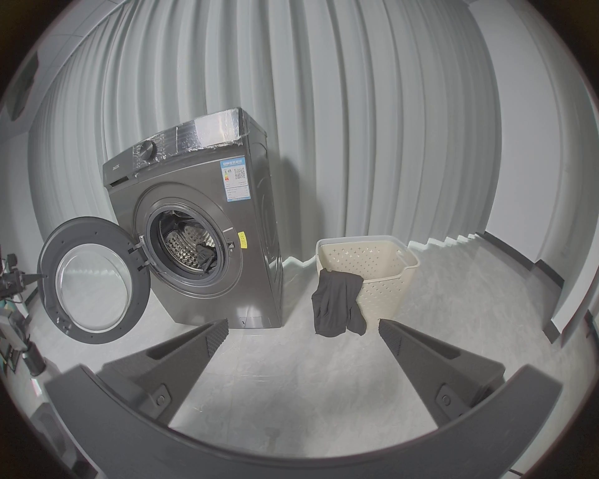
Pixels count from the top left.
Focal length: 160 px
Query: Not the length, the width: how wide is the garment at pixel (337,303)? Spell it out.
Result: Sixteen centimetres.
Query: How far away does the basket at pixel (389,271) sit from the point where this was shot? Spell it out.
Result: Seventy-three centimetres.
